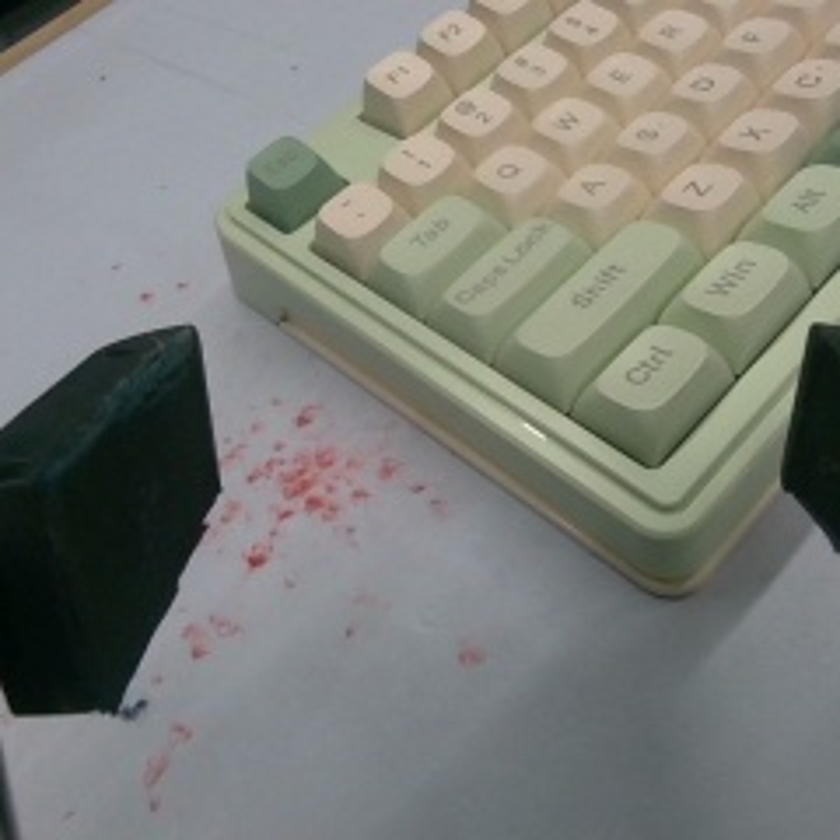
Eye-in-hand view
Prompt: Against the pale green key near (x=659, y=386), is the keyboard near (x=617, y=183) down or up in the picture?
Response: up

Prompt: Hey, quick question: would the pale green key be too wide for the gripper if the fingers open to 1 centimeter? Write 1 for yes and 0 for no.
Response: 1

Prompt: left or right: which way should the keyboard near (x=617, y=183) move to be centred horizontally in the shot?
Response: left

